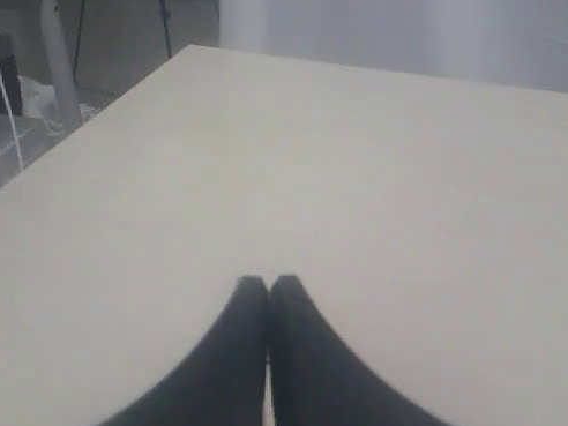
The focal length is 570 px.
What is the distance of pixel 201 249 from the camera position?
16.02 inches

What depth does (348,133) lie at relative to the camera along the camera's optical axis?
545 mm

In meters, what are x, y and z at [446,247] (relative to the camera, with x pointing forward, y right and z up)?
(0.411, 0.116, -0.024)

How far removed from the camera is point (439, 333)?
0.35m

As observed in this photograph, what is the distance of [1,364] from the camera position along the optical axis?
32.9cm

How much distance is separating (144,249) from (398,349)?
186 mm

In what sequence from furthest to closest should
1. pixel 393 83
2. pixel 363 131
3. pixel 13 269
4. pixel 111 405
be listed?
pixel 393 83 > pixel 363 131 > pixel 13 269 > pixel 111 405

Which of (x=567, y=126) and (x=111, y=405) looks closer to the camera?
(x=111, y=405)

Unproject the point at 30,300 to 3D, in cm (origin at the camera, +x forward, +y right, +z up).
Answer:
(36.7, -16.2, -5.6)

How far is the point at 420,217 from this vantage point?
43.9cm

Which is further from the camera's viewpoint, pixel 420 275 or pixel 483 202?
pixel 483 202

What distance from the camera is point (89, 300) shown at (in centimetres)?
36.7

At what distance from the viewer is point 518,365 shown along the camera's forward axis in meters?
0.33

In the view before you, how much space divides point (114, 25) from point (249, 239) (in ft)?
9.12

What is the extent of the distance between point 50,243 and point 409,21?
0.65 meters

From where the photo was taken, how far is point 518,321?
0.36 m

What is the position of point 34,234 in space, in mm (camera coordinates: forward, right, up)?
(417, -183, -16)

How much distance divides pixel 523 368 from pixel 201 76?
0.47 meters

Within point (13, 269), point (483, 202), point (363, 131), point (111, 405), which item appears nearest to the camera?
point (111, 405)

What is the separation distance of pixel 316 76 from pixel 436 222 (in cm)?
28.7

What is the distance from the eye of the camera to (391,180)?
0.48 meters

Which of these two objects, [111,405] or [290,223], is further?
[290,223]

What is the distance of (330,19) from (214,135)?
0.44 m
